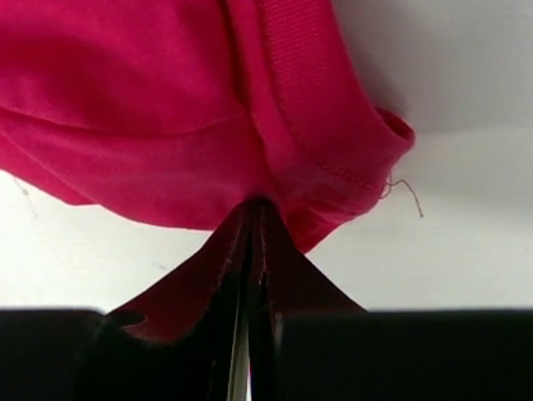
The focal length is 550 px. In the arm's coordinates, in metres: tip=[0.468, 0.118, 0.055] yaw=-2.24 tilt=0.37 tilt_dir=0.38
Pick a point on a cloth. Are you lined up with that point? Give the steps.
Cloth: at (80, 4)
Spot straight below the gripper: (282, 158)
Error right in the picture: about -0.046 m
Error up in the picture: about 0.052 m
Picture right, in the arm's axes = (cos(yaw), sin(yaw)) = (cos(-2.24), sin(-2.24)) = (-0.620, -0.784)
Picture up, in the arm's axes = (-sin(yaw), cos(yaw)) = (0.784, -0.620)
Move = error right * picture right + error up * picture up = -0.046 * (-0.620, -0.784) + 0.052 * (0.784, -0.620) = (0.069, 0.004) m
Target = tip + move = (0.468, 0.118) + (0.069, 0.004) = (0.537, 0.122) m
Length of the move = sqrt(0.069^2 + 0.004^2) = 0.069 m
Lined up (within 0.02 m)? 0.069 >= 0.02, so no
